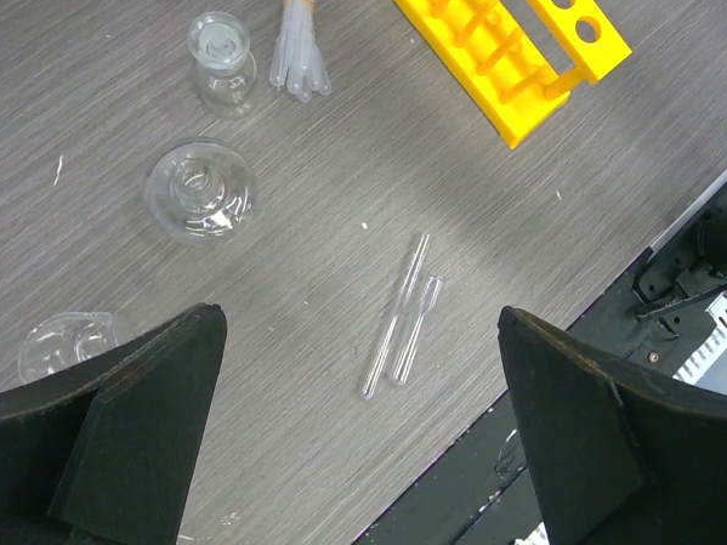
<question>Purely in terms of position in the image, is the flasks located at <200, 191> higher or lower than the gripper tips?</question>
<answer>In the image, the flasks located at <200, 191> appears higher than the gripper tips.</answer>
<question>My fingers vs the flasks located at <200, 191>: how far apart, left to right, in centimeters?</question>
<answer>Something like 10.8 cm to the left.</answer>
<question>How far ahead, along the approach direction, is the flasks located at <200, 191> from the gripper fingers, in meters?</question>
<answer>0.153 m more.</answer>
